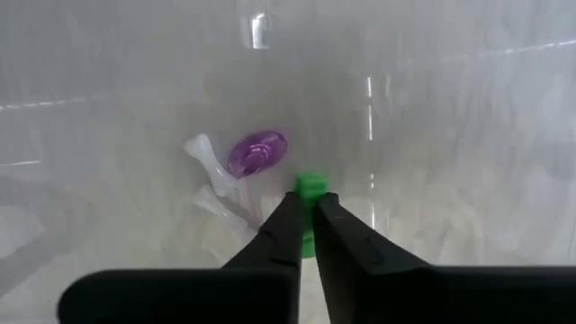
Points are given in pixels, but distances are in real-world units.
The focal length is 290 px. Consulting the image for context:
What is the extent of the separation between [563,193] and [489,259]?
0.124ft

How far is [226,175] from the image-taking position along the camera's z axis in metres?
0.113

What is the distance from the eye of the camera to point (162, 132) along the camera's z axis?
0.111 m

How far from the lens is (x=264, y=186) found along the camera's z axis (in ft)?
0.380

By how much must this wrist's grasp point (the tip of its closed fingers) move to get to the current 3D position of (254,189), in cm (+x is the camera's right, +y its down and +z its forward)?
(-2.3, -0.7, 0.6)

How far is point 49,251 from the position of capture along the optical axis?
0.129 metres

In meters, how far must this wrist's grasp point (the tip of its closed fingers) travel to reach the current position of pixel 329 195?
0.008

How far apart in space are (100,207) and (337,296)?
4.05 inches

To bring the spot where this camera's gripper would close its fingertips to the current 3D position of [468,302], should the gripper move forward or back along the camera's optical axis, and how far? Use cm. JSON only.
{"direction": "back", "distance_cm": 7.2}

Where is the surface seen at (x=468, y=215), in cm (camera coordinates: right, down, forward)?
(7.3, 2.2, 11.7)

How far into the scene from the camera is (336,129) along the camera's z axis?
0.357ft

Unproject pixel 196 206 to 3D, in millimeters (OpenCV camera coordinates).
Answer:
(-37, 19, 120)

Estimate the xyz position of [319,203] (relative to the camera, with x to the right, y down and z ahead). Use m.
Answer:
(0.011, 0.014, 0.096)

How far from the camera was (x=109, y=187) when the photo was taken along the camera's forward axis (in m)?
0.119

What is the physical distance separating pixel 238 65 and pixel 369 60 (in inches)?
1.81

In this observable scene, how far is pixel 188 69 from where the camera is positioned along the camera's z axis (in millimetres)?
104

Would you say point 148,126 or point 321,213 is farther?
point 148,126

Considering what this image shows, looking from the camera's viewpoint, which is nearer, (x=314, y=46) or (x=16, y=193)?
(x=314, y=46)

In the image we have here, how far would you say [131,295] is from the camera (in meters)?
0.036

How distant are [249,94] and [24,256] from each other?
4.99 inches

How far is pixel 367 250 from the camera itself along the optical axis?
0.215ft

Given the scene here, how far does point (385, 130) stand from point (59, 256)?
0.150 metres

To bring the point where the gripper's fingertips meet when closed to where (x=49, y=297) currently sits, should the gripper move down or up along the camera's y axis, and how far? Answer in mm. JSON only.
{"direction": "down", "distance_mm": 46}

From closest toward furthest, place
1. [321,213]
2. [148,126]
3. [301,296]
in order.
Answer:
1. [321,213]
2. [148,126]
3. [301,296]

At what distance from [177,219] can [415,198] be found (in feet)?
0.318

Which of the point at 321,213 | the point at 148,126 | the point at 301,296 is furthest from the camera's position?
the point at 301,296

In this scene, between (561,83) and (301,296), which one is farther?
(301,296)
